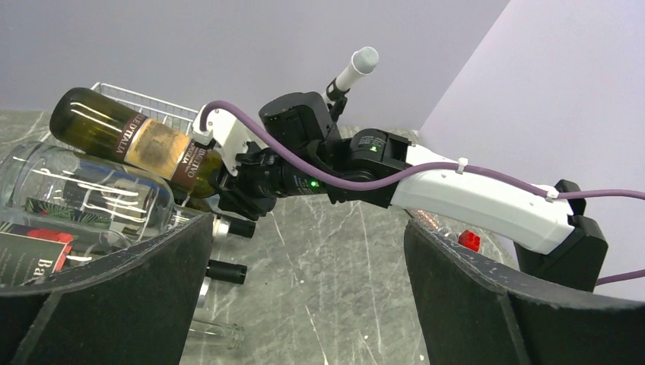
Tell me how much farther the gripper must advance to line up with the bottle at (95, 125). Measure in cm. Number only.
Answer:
21.7
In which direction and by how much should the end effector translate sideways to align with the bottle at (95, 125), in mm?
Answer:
left: 266
